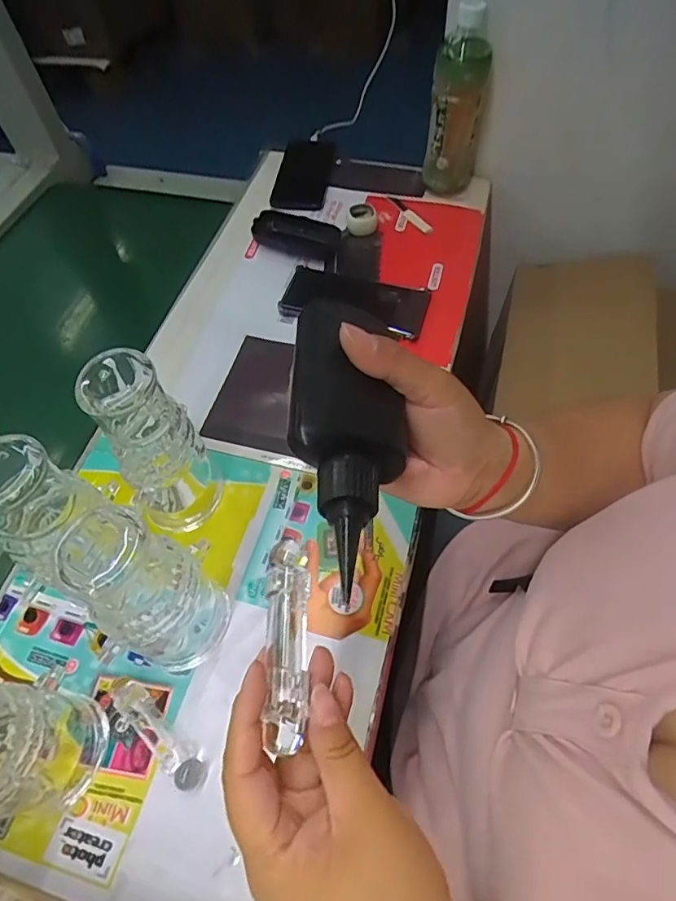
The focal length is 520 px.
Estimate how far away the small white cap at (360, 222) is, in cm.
66.5
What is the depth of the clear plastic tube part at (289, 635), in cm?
24.9
